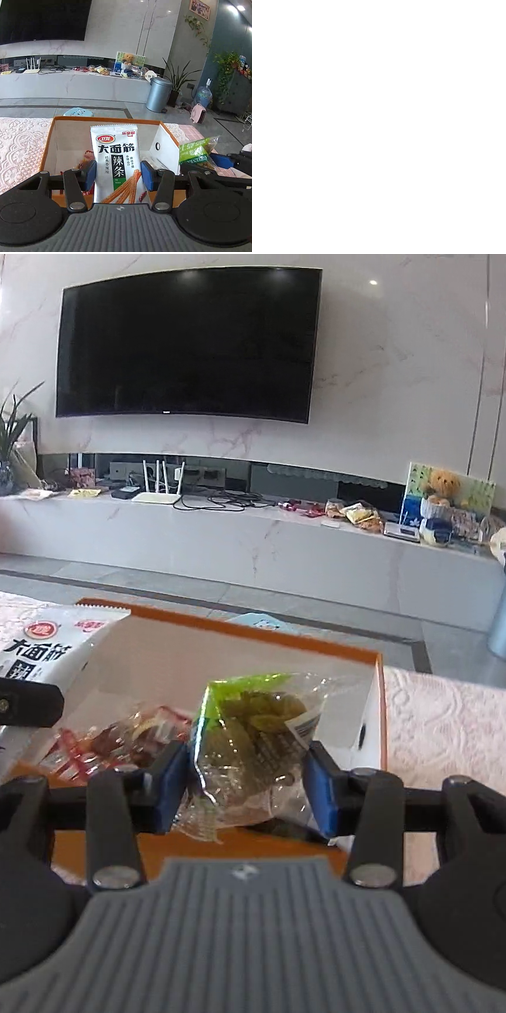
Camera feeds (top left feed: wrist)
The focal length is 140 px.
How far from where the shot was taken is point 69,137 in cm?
35.8

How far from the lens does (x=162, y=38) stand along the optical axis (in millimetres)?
1666

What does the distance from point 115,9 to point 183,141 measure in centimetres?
168.0

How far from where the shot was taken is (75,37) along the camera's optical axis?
52.49 inches

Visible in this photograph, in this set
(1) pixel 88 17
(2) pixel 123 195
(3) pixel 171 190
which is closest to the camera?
(3) pixel 171 190

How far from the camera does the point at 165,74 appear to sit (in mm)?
1983

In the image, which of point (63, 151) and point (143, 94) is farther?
point (143, 94)

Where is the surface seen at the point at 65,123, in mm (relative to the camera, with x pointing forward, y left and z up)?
(331, 146, 6)

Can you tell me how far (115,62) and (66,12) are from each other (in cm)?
90.1

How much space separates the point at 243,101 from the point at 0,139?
3.707 meters

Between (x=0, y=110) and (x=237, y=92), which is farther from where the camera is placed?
(x=237, y=92)

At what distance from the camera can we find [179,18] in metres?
1.528

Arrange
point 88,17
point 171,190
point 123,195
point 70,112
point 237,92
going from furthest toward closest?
1. point 237,92
2. point 88,17
3. point 70,112
4. point 123,195
5. point 171,190

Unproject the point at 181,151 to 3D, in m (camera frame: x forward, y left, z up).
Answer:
(0.185, -0.076, -0.035)

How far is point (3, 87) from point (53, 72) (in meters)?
0.682

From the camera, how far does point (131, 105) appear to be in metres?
1.733

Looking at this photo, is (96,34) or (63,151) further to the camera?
(96,34)

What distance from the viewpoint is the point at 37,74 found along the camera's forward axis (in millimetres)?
1303

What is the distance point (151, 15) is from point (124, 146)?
1.970 metres

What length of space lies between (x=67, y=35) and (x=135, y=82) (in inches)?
39.15

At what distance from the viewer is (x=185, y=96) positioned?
7.608 feet

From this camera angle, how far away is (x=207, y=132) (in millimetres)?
1596

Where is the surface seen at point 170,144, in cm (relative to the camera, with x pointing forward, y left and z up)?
(35.5, -11.4, -4.6)
